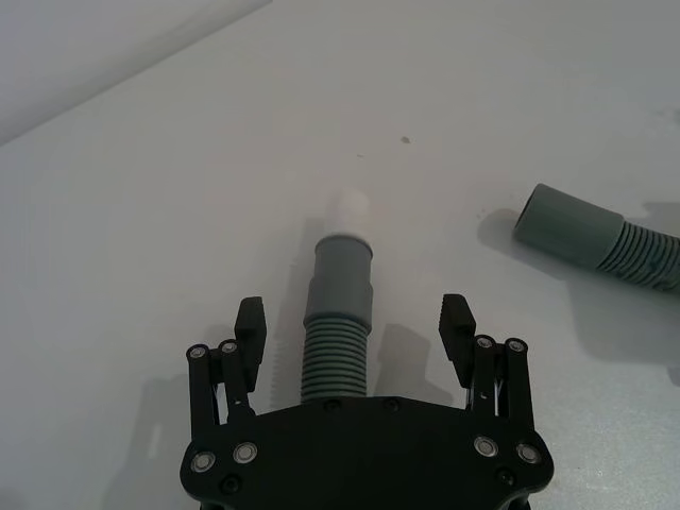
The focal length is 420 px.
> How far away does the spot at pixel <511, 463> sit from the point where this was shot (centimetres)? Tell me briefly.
The spot at pixel <511, 463> sits 9.1 centimeters from the camera.
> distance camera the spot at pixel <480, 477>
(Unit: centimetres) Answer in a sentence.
The camera sees the spot at pixel <480, 477> at a depth of 8.7 centimeters.
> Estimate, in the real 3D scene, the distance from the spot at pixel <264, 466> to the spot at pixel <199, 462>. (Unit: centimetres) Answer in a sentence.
The distance separating the spot at pixel <264, 466> and the spot at pixel <199, 462> is roughly 1.5 centimeters.
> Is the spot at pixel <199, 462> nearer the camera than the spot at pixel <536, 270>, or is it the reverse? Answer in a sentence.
In this photo, of the spot at pixel <199, 462> and the spot at pixel <536, 270>, the one closer to the camera is the spot at pixel <199, 462>.
